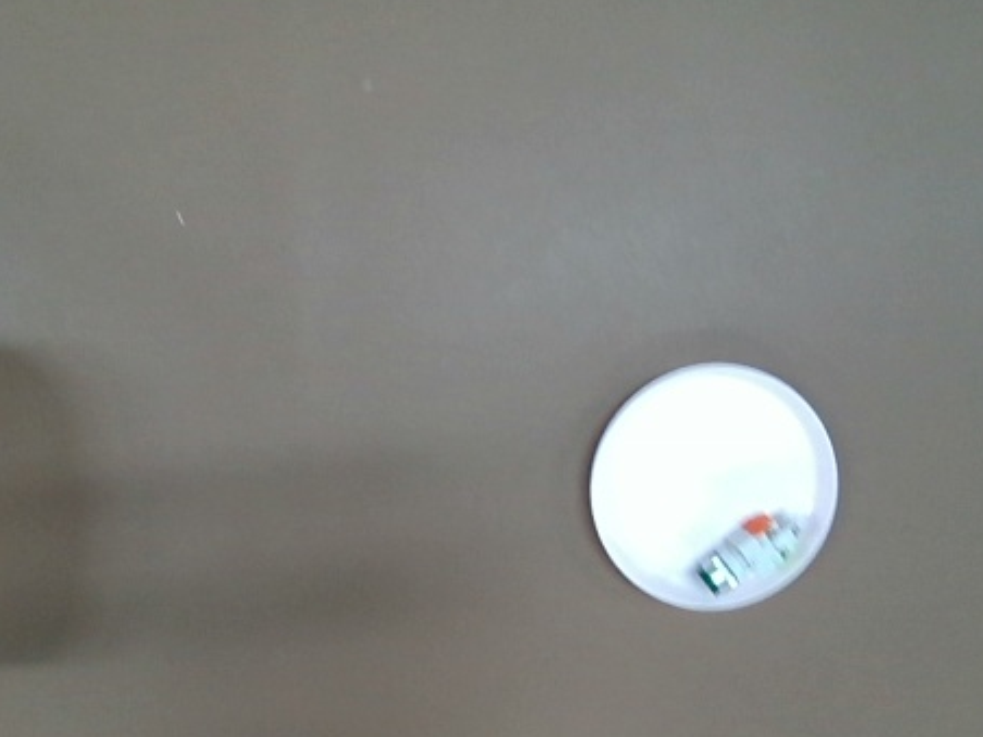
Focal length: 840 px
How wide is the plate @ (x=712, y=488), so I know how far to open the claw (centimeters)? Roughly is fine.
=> approx. 19 centimeters
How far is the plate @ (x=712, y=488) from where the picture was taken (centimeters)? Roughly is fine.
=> approx. 64 centimeters
